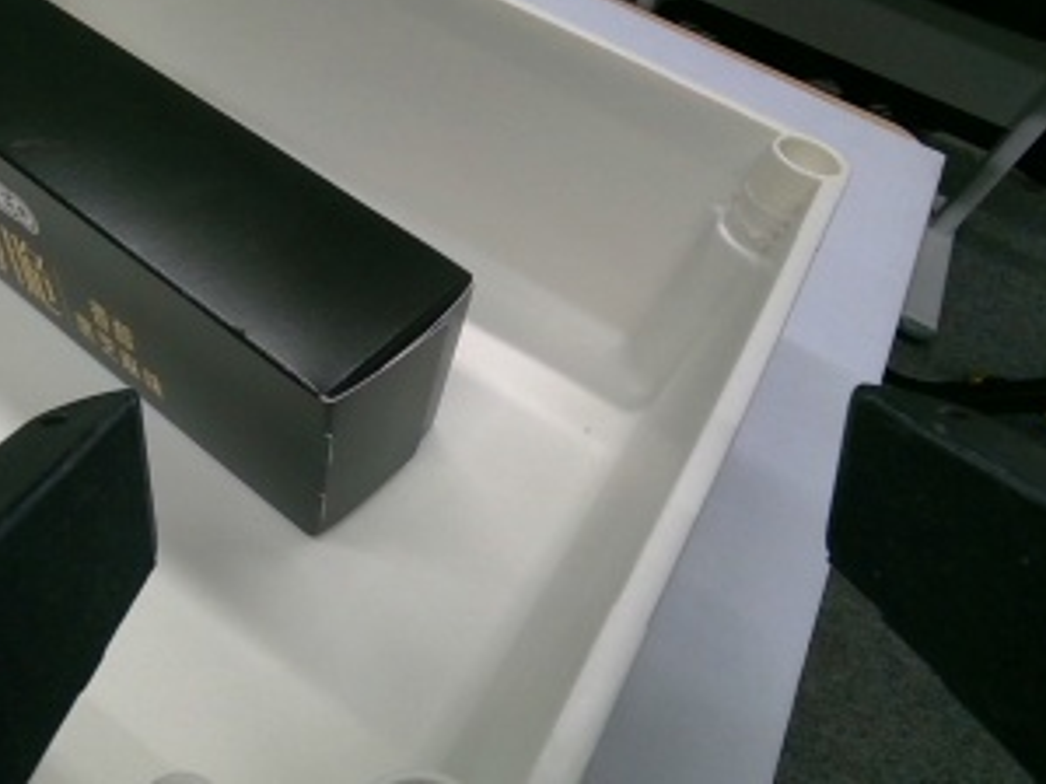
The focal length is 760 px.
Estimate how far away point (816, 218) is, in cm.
16.4
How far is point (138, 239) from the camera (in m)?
0.153
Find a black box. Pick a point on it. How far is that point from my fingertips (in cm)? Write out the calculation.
Where the fingertips would meet: at (485, 408), depth ≈ 11.2 cm
Black box: at (141, 239), depth ≈ 15.3 cm
Ahead = object depth - fingertip depth = 15.3 - 11.2 = 4.1 cm
Right of the fingertips ≈ -6.6 cm
Down from the fingertips ≈ -3.2 cm
Total distance = √(ahead² + right² + down²) = √(4.1² + (-6.6)² + (-3.2)²) = 8.4 cm
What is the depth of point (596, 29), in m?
0.400
